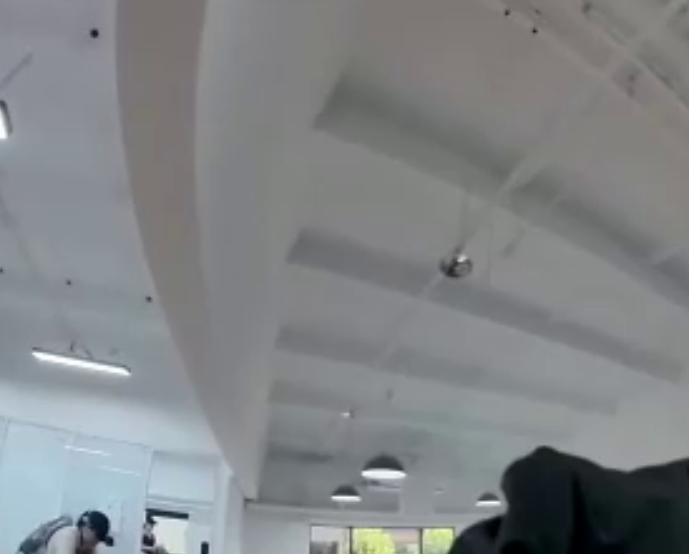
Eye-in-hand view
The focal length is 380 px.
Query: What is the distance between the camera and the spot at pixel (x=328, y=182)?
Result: 313 centimetres
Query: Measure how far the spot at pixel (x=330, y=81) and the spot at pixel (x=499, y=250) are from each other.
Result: 182 centimetres
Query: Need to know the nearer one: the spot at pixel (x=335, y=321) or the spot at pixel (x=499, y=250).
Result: the spot at pixel (x=499, y=250)
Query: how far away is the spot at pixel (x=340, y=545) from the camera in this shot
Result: 553 centimetres
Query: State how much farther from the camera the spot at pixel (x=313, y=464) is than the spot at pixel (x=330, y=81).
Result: 391 centimetres
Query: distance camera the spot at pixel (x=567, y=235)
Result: 266 centimetres
